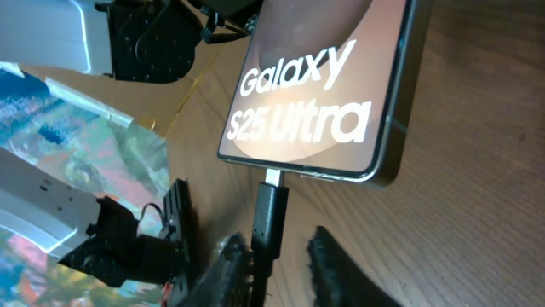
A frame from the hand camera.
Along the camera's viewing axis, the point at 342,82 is 7.0 centimeters out.
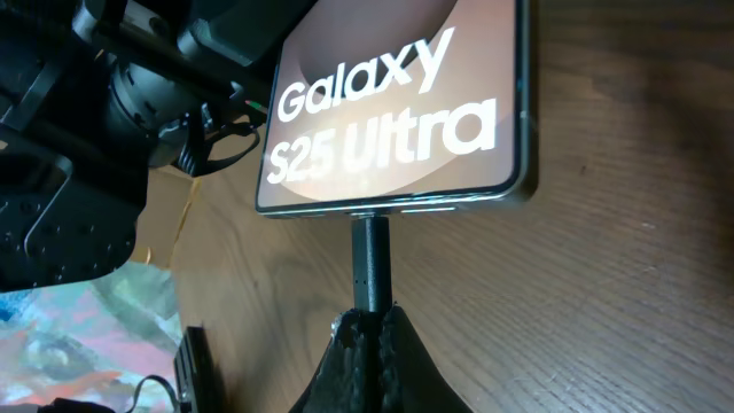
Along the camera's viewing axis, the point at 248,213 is 52.3 centimeters out.
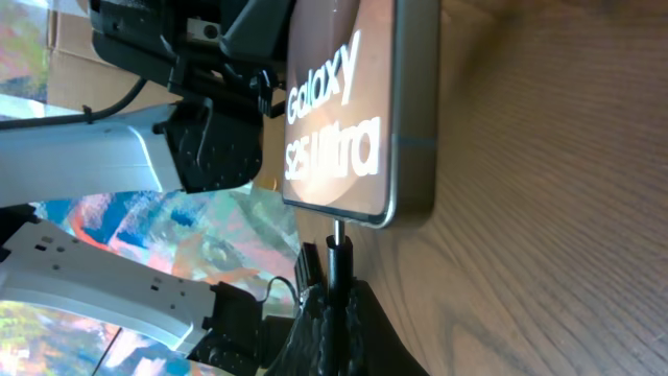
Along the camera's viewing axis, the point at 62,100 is 77.3 centimeters out.
